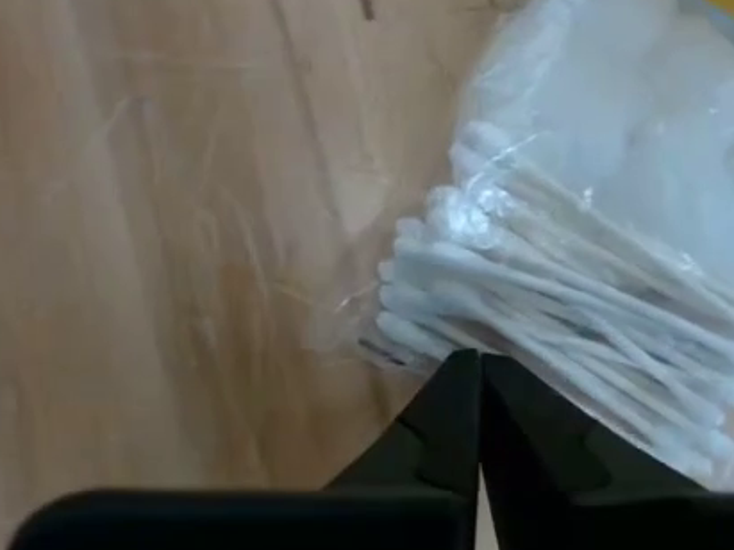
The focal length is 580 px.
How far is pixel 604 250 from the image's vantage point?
0.376ft

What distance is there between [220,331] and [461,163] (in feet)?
0.177

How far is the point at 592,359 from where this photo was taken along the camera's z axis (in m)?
0.113

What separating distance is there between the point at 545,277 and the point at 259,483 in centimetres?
6.5

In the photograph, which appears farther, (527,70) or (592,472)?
(527,70)

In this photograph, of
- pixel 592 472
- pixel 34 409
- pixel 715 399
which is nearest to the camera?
pixel 592 472

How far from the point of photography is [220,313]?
0.103 meters

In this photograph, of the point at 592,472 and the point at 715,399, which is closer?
the point at 592,472

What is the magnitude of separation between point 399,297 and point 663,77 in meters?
0.074

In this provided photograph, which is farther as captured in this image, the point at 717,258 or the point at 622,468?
the point at 717,258

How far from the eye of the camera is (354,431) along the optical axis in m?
0.106

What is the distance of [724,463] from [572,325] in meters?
0.047

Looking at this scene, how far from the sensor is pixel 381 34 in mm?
112

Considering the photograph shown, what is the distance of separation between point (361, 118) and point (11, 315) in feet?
0.219

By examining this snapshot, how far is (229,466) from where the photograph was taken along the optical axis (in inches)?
3.99

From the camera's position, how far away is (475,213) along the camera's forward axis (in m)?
0.110

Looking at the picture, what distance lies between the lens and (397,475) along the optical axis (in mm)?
61

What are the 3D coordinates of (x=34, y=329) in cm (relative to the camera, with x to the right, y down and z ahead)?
(-5.2, 0.9, 9.8)

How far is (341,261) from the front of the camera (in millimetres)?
107

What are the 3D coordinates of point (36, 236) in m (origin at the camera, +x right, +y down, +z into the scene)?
(-0.053, -0.006, 0.098)

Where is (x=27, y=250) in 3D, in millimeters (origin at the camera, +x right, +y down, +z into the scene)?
(-54, -4, 98)

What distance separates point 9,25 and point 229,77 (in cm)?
3.5

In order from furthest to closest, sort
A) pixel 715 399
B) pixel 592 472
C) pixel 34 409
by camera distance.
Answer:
pixel 715 399 > pixel 34 409 > pixel 592 472
